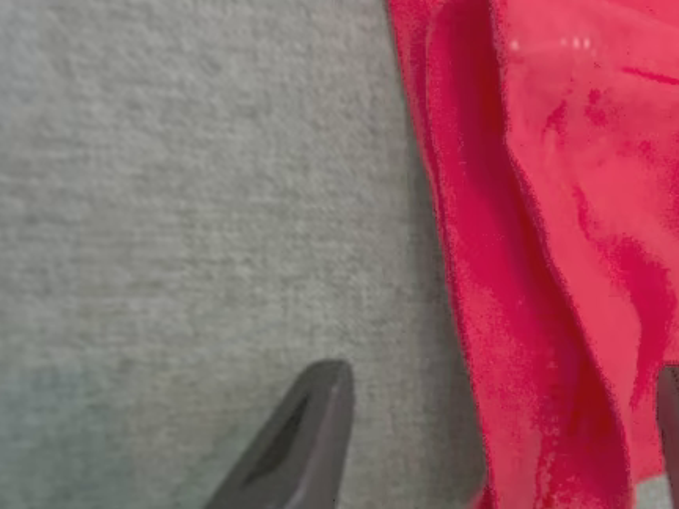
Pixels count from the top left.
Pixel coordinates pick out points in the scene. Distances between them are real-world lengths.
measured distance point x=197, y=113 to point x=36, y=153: 0.8 inches
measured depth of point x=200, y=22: 4.5 inches
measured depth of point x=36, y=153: 4.1 inches
